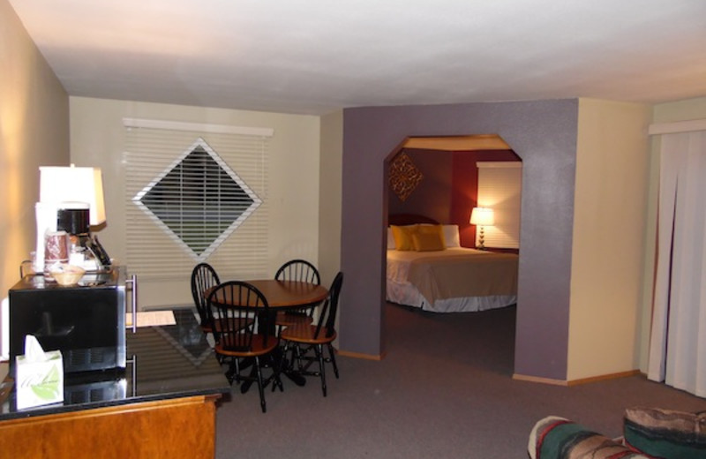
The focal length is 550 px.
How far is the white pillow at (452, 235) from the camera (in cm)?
832.8
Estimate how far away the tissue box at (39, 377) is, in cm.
172.9
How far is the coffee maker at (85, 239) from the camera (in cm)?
244.9
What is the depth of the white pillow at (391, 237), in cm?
786.9
